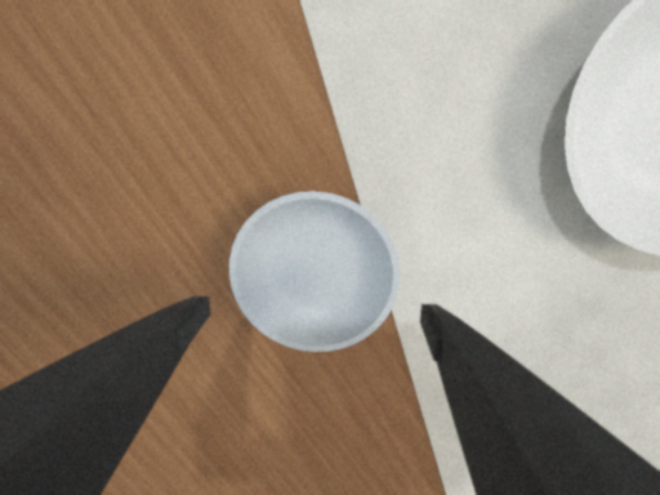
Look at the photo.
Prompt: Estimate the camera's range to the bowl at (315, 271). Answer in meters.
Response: 0.195 m

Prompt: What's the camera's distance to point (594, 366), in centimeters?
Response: 20.5 cm

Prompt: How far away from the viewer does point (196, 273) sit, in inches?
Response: 8.1 in

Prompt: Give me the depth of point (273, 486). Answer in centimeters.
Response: 24.6 cm

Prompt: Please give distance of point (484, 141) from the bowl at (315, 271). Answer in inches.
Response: 3.8 in

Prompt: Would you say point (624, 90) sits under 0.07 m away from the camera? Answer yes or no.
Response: No

